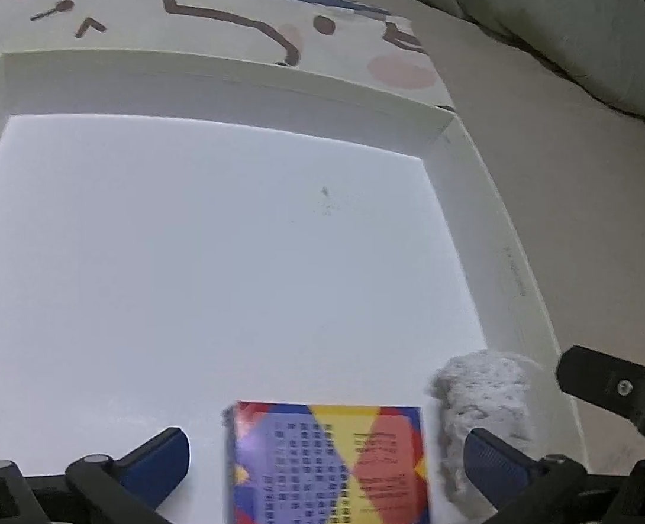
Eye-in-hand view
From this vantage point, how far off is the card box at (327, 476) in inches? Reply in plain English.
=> Roughly 6.5 inches.
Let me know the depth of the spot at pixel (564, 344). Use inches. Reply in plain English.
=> About 12.5 inches.
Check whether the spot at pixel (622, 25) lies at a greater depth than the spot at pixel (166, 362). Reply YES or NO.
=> YES.
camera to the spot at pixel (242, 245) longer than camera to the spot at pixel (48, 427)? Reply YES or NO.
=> YES.
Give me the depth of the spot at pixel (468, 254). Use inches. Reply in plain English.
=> Looks like 11.6 inches.
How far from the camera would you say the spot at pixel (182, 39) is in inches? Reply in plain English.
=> I'd say 12.8 inches.
